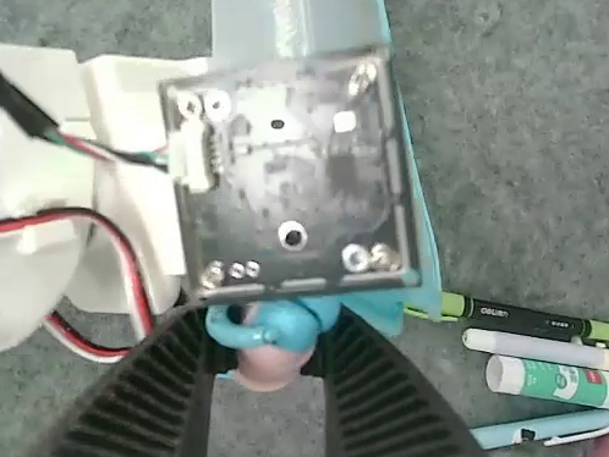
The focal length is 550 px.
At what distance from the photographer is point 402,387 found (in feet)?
0.326

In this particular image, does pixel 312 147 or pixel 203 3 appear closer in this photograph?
pixel 312 147

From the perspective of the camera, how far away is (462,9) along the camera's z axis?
301 mm

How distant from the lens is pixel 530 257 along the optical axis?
0.309 m

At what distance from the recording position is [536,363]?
0.304 meters

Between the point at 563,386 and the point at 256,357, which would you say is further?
the point at 563,386

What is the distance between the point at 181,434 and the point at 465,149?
9.87 inches

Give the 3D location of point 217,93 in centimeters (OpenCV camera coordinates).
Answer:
(-1.7, -2.6, 10.4)

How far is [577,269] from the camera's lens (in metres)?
0.313

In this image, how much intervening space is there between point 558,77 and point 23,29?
0.286 metres

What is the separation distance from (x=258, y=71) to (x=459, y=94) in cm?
22.6

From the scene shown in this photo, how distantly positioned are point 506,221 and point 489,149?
41 mm

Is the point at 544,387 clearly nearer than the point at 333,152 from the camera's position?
No

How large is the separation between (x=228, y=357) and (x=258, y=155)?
47 millimetres

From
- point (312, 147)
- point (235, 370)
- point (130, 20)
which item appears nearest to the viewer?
point (312, 147)

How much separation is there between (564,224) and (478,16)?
12.5 centimetres

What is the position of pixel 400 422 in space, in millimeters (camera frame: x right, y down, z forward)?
(16, 32, 91)

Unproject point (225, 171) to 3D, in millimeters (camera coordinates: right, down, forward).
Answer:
(-15, -11, 104)

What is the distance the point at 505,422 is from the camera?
0.311 metres

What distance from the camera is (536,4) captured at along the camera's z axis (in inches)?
12.05

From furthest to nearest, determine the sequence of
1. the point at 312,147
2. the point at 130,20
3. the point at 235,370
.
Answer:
the point at 130,20 → the point at 235,370 → the point at 312,147

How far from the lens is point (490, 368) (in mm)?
307

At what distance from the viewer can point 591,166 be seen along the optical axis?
12.30 inches
